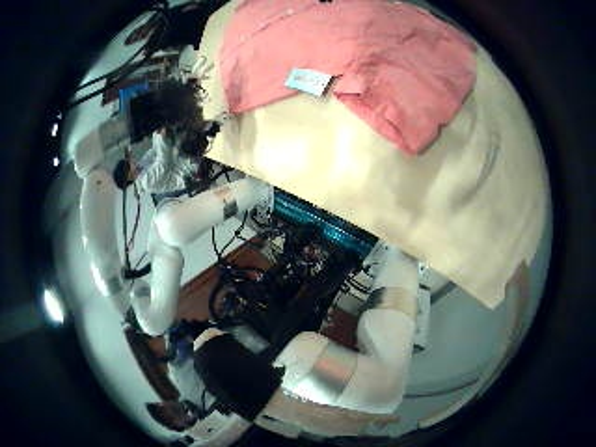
| the surface at x=298, y=136 depth value | 26 centimeters. |
| the surface at x=179, y=233 to the surface at x=291, y=256 dist | 26 centimeters. |
| sensor-to-surface at x=384, y=131 distance | 15 centimeters. |
| proximity winner the surface at x=311, y=334 vs the surface at x=291, y=256 | The surface at x=311, y=334. |
| farther-by the surface at x=200, y=302 vs the surface at x=226, y=149 | 73 centimeters. |
| depth of the surface at x=179, y=233 | 25 centimeters. |
